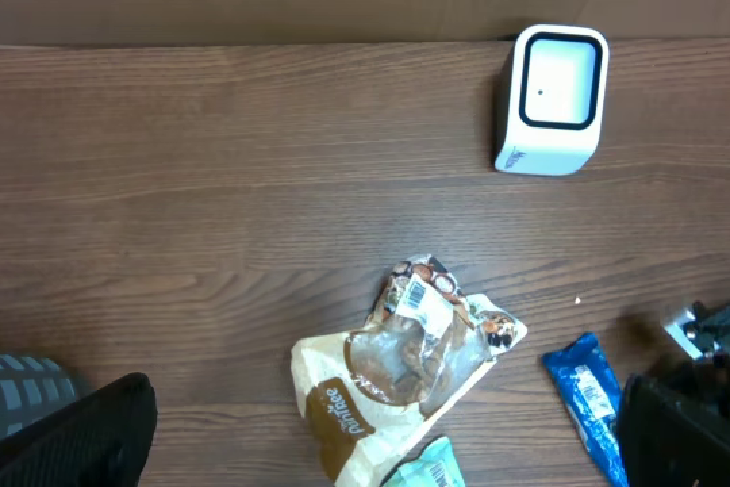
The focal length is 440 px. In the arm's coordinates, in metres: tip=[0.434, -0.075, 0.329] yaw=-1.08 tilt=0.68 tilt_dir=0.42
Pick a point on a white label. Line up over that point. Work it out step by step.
White label: pixel (592, 392)
Where the gripper would land: (357, 360)
Gap right in the image: about 0.216 m
Gap up in the image: about -0.028 m
Image right, in the arm's axes = (cos(yaw), sin(yaw)) = (cos(-1.08), sin(-1.08)) = (0.471, -0.882)
Image up, in the arm's axes = (-sin(yaw), cos(yaw)) = (0.882, 0.471)
Move = gap right * image right + gap up * image up = 0.216 * (0.471, -0.882) + (-0.028) * (0.882, 0.471) = (0.077, -0.204) m
Target = tip + move = (0.434, -0.075) + (0.077, -0.204) = (0.511, -0.279) m
Length of the move = sqrt(0.077^2 + (-0.204)^2) = 0.218 m
Lined up before moving (within 0.02 m)? 0.218 >= 0.02, so no
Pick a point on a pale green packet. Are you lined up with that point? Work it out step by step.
Pale green packet: pixel (425, 468)
Where the gripper would land: (357, 360)
Gap right in the image: about 0.061 m
Gap up in the image: about -0.093 m
Image right, in the arm's axes = (cos(yaw), sin(yaw)) = (cos(-1.08), sin(-1.08)) = (0.471, -0.882)
Image up, in the arm's axes = (-sin(yaw), cos(yaw)) = (0.882, 0.471)
Move = gap right * image right + gap up * image up = 0.061 * (0.471, -0.882) + (-0.093) * (0.882, 0.471) = (-0.053, -0.098) m
Target = tip + move = (0.434, -0.075) + (-0.053, -0.098) = (0.381, -0.173) m
Length of the move = sqrt((-0.053)^2 + (-0.098)^2) = 0.111 m
Lined up (within 0.02 m)? 0.111 >= 0.02, so no
